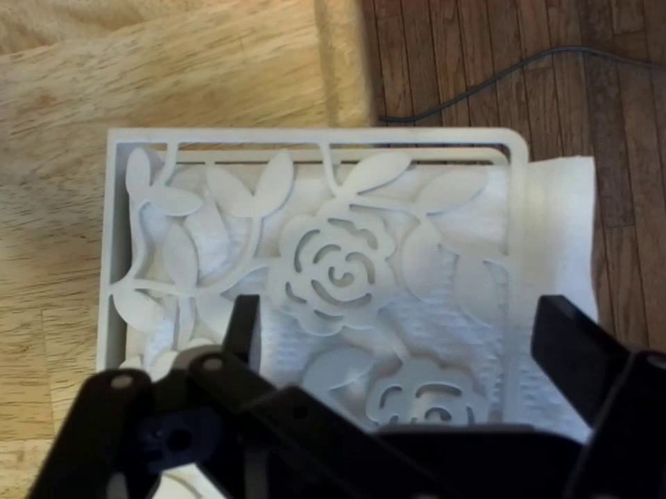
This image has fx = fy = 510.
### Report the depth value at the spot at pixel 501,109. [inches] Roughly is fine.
45 inches.

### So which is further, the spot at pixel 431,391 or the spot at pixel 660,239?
The spot at pixel 660,239.

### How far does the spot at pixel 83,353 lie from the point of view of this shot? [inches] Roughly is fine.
10 inches.

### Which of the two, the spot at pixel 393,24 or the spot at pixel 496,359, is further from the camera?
The spot at pixel 393,24.

